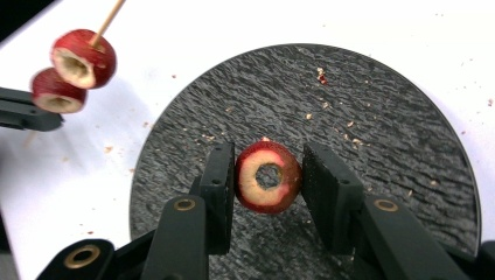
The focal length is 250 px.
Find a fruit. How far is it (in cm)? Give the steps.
Position in the image: (269, 201)
Edge pixels: (266, 213), (270, 142)
Apparent span = sqrt((270 - 266)^2 + (213 - 142)^2) = 71 px
Actual span ≈ 2.7 cm
Distance = focal length * actual span / apparent span = 250 * 2.7 / 71 = 9.5 cm
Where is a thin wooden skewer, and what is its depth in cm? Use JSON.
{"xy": [95, 40], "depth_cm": 13.1}
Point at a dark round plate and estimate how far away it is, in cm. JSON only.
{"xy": [258, 97], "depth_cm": 19.5}
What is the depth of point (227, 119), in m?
0.20
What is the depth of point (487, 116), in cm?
16.1
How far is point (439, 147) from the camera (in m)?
0.14
